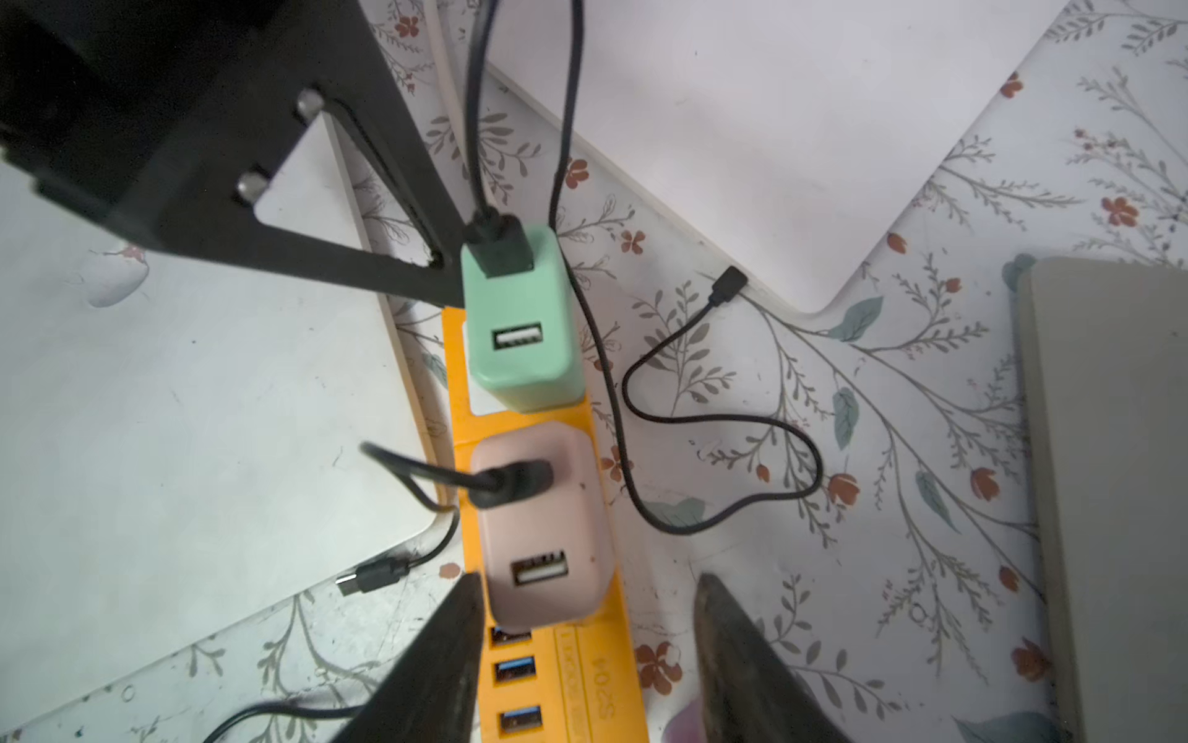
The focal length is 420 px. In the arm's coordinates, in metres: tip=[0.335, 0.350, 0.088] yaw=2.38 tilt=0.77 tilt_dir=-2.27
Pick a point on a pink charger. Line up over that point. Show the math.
Pink charger: pixel (539, 533)
Going straight down, the gripper lands at: (591, 601)
Offset right in the picture ≈ -0.012 m
Offset up in the picture ≈ 0.014 m
Picture right, in the arm's axes = (cos(yaw), sin(yaw)) = (cos(2.38), sin(2.38)) = (-0.724, 0.690)
Picture up, in the arm's axes = (-sin(yaw), cos(yaw)) = (-0.690, -0.724)
Move = offset right × picture right + offset up × picture up = -0.012 × (-0.724, 0.690) + 0.014 × (-0.690, -0.724) = (-0.001, -0.018) m
New position = tip + move = (0.335, 0.350) + (-0.001, -0.018) = (0.334, 0.332) m
Distance to move = √((-0.001)² + (-0.018)²) = 0.018 m
Lined up already (within 0.02 m)? 0.018 < 0.02, so yes
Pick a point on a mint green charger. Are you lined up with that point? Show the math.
Mint green charger: pixel (521, 322)
Going straight down, the gripper lands at: (591, 601)
Offset right in the picture ≈ -0.018 m
Offset up in the picture ≈ 0.059 m
Picture right, in the arm's axes = (cos(yaw), sin(yaw)) = (cos(2.38), sin(2.38)) = (-0.724, 0.690)
Picture up, in the arm's axes = (-sin(yaw), cos(yaw)) = (-0.690, -0.724)
Move = offset right × picture right + offset up × picture up = -0.018 × (-0.724, 0.690) + 0.059 × (-0.690, -0.724) = (-0.028, -0.055) m
New position = tip + move = (0.335, 0.350) + (-0.028, -0.055) = (0.307, 0.295) m
Distance to move = √((-0.028)² + (-0.055)²) = 0.062 m
Lined up (within 0.02 m)? 0.062 ≥ 0.02, so no
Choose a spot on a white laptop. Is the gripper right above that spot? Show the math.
White laptop: pixel (770, 129)
Going straight down, the gripper lands at: (591, 601)
Offset right in the picture ≈ 0.076 m
Offset up in the picture ≈ 0.169 m
Picture right, in the arm's axes = (cos(yaw), sin(yaw)) = (cos(2.38), sin(2.38)) = (-0.724, 0.690)
Picture up, in the arm's axes = (-sin(yaw), cos(yaw)) = (-0.690, -0.724)
Move = offset right × picture right + offset up × picture up = 0.076 × (-0.724, 0.690) + 0.169 × (-0.690, -0.724) = (-0.172, -0.070) m
New position = tip + move = (0.335, 0.350) + (-0.172, -0.070) = (0.163, 0.280) m
Distance to move = √((-0.172)² + (-0.070)²) = 0.186 m
Lined up (within 0.02 m)? 0.186 ≥ 0.02, so no
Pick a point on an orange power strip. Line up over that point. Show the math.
Orange power strip: pixel (565, 682)
Going straight down, the gripper lands at: (591, 601)
Offset right in the picture ≈ -0.010 m
Offset up in the picture ≈ -0.029 m
Picture right, in the arm's axes = (cos(yaw), sin(yaw)) = (cos(2.38), sin(2.38)) = (-0.724, 0.690)
Picture up, in the arm's axes = (-sin(yaw), cos(yaw)) = (-0.690, -0.724)
Move = offset right × picture right + offset up × picture up = -0.010 × (-0.724, 0.690) + (-0.029) × (-0.690, -0.724) = (0.027, 0.014) m
New position = tip + move = (0.335, 0.350) + (0.027, 0.014) = (0.362, 0.364) m
Distance to move = √(0.027² + 0.014²) = 0.030 m
Lined up already (within 0.02 m)? 0.030 ≥ 0.02, so no
